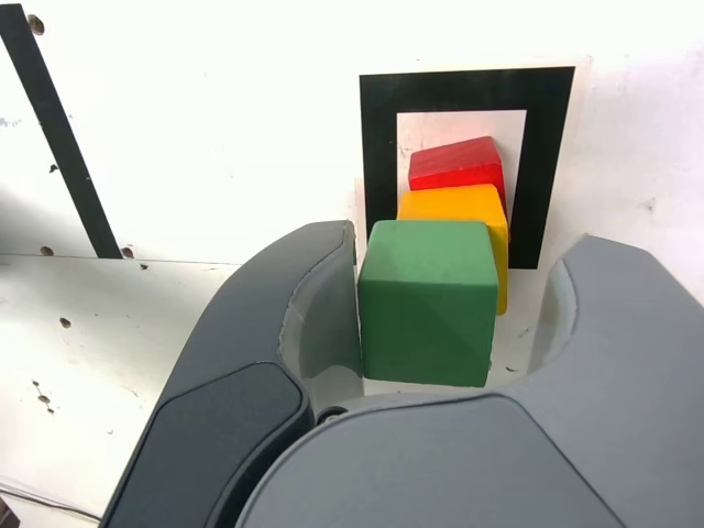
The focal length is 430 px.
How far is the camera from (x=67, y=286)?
0.315 metres

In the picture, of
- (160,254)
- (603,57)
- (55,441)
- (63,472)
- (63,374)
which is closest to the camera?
(603,57)

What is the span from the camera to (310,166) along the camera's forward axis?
235mm

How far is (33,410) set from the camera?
0.413 metres

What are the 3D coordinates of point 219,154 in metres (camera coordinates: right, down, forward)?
(-0.072, -0.062, 0.240)

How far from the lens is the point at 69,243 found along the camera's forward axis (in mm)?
293

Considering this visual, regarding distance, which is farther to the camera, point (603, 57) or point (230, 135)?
point (230, 135)

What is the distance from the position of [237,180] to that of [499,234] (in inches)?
6.12

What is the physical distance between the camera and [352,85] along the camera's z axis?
0.686ft

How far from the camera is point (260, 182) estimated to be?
0.245 m

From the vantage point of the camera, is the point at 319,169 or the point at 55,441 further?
the point at 55,441

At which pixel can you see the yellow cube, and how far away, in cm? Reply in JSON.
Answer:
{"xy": [462, 210], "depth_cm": 16.7}

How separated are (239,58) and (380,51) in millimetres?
70

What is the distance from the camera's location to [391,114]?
0.213 meters

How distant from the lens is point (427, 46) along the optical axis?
19.5cm

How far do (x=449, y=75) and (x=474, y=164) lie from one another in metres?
0.049

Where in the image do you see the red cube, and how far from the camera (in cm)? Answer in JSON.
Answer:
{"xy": [457, 165], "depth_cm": 18.7}

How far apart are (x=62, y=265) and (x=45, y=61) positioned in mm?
140

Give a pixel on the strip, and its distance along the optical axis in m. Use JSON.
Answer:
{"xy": [55, 132], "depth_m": 0.250}

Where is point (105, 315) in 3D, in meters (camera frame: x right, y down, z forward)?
(-0.185, 0.038, 0.324)
